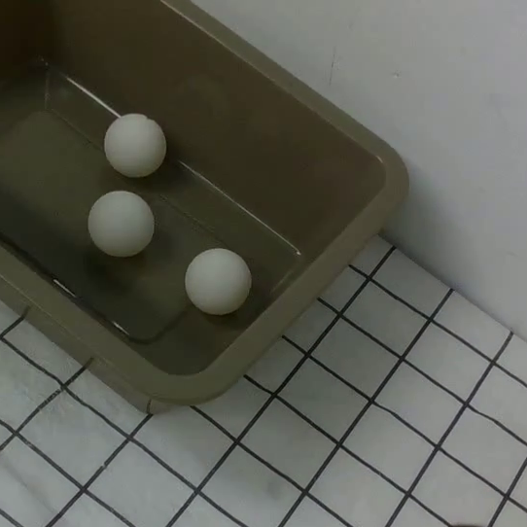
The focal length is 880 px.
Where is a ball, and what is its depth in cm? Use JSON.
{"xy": [216, 278], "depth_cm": 52.8}
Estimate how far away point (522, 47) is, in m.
0.473
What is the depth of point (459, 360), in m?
0.618
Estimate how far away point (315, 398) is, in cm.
57.7
